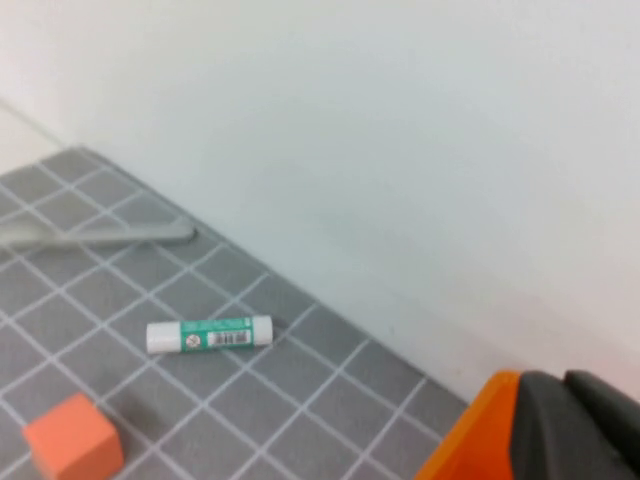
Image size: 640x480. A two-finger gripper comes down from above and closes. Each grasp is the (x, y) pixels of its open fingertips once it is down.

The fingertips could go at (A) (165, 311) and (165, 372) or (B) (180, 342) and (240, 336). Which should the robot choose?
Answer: A

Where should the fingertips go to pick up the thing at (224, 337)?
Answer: [[209, 316], [212, 363]]

